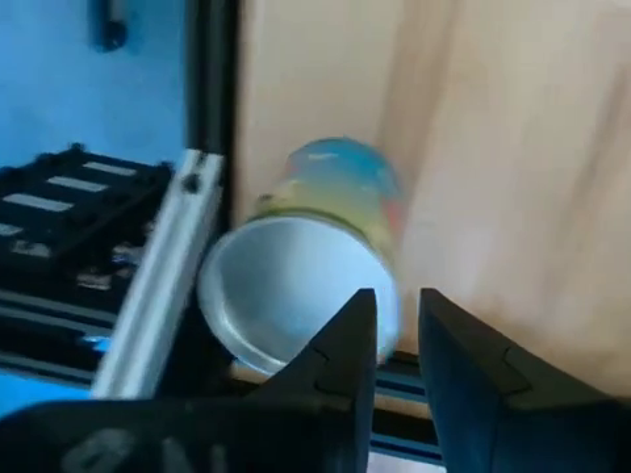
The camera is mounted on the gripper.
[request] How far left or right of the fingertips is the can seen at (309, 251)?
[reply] left 3 cm
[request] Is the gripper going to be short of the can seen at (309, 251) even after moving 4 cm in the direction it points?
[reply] no
